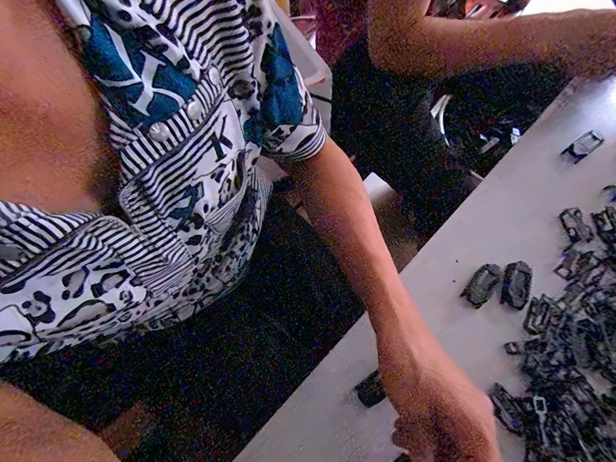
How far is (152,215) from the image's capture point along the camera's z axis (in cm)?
23.8

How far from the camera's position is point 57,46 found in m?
0.151

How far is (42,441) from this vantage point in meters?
0.277

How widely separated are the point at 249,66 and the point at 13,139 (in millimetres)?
149

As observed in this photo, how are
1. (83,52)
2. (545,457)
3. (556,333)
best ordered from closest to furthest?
1. (83,52)
2. (545,457)
3. (556,333)

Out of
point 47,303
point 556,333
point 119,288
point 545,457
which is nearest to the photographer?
point 47,303

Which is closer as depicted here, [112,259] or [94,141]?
[94,141]

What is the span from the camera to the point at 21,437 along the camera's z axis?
0.266 metres

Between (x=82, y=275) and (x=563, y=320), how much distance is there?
432 millimetres

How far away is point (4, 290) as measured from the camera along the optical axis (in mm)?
192

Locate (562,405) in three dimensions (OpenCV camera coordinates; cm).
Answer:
(23.0, 15.7, 28.4)

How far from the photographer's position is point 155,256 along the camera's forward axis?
248mm

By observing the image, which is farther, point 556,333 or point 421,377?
point 556,333

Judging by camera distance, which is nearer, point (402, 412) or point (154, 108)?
point (154, 108)

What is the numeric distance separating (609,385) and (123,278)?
439 mm

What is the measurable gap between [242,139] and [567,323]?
1.196 feet

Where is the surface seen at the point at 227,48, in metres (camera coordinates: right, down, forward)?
(-0.056, -0.128, 0.221)

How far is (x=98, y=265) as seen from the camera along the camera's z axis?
8.76 inches

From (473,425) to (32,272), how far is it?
0.295 metres

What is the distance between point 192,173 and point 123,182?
0.154 feet

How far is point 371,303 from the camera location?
26.3 centimetres

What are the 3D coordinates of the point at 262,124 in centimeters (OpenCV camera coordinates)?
(-4.0, -9.4, 27.7)

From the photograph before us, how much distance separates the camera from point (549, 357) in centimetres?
30.4
